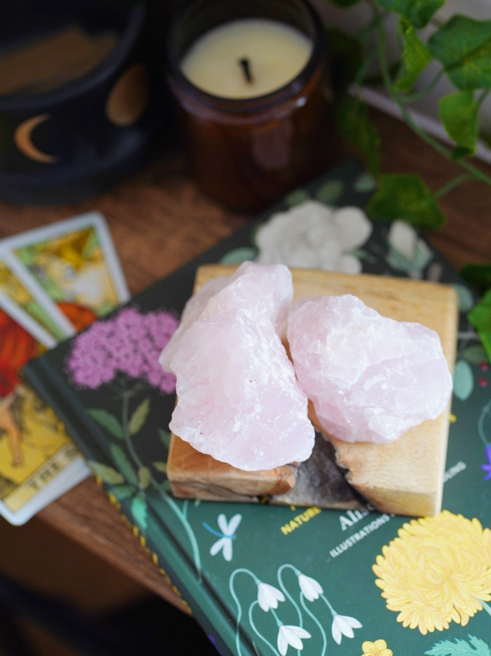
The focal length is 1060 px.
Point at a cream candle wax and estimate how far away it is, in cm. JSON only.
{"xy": [247, 58], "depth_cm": 50.0}
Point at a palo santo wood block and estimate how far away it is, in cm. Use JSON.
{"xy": [360, 461], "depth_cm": 42.4}
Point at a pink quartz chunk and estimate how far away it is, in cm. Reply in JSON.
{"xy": [366, 368], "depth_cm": 39.7}
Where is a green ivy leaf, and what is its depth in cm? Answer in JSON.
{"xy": [406, 201], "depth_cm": 48.7}
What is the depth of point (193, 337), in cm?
39.3
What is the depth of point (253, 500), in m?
0.438
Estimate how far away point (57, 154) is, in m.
0.516
